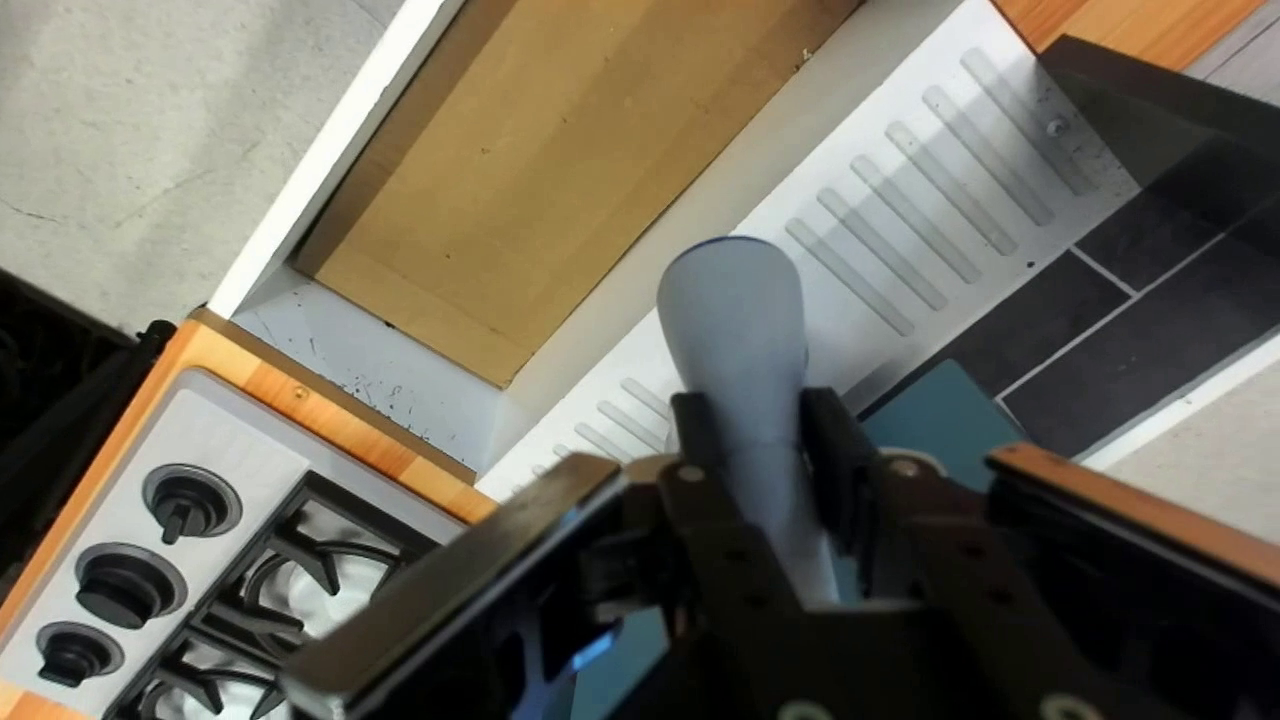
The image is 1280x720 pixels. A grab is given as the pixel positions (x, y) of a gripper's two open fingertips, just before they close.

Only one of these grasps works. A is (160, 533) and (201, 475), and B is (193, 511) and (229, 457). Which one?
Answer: A

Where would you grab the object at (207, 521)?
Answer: [[172, 465], [206, 554]]

